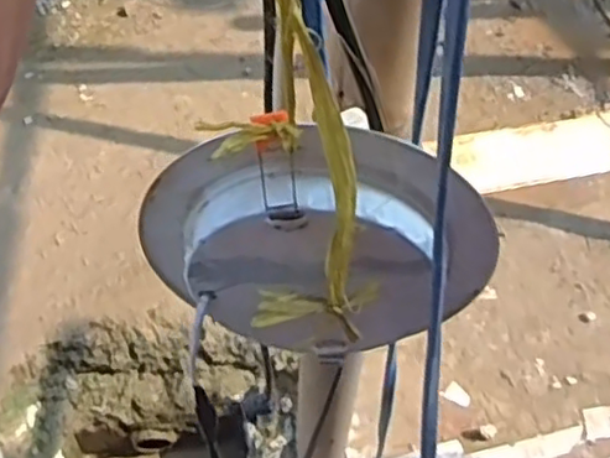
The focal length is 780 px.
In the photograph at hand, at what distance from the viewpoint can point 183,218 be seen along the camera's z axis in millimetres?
394

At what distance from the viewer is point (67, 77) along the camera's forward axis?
8.220ft

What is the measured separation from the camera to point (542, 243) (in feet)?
6.46

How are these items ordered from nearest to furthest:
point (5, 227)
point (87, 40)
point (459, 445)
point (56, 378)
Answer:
1. point (459, 445)
2. point (56, 378)
3. point (5, 227)
4. point (87, 40)

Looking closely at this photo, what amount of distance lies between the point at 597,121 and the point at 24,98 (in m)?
1.72

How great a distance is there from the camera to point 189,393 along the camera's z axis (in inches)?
70.98

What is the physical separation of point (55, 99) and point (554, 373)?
162.4 centimetres

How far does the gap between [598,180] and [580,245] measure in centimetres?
20.2

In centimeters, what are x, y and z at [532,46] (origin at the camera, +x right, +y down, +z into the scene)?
(71.0, -56.9, 246.5)

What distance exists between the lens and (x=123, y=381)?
1.84 m

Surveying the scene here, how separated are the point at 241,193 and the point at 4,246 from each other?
1.80 meters

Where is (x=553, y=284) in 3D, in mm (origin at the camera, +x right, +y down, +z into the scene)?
(598, 133, 1904)

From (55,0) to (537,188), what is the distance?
5.489 feet

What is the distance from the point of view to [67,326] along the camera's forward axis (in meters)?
1.83

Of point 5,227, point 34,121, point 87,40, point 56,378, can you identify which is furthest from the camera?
point 87,40

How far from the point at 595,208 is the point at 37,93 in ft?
5.52

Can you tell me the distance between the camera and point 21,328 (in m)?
1.83

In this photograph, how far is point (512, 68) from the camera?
2.46m

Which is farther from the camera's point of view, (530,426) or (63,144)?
(63,144)

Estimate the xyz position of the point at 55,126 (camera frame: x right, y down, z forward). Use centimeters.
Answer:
(-71.8, -29.3, 223.9)

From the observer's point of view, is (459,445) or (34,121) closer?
(459,445)

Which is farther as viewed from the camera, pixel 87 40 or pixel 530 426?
pixel 87 40

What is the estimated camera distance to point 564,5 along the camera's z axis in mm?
2651
